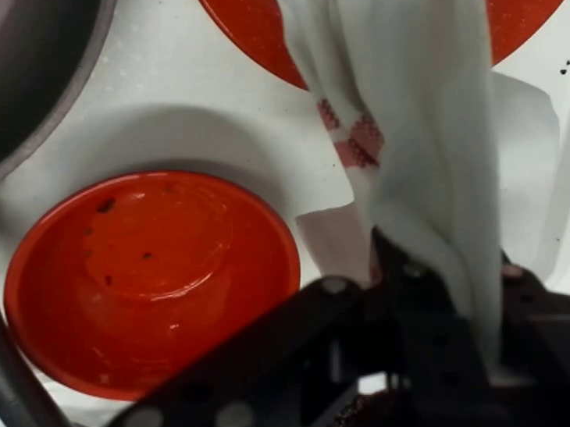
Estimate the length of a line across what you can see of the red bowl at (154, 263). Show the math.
True size: about 15.4 cm
Opposite edges: (24, 351), (254, 196)
Size in pixels = sqrt((254 - 24)^2 + (351 - 196)^2) = 277 px
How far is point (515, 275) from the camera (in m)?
0.13
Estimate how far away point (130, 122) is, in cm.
33.7
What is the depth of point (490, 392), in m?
0.09
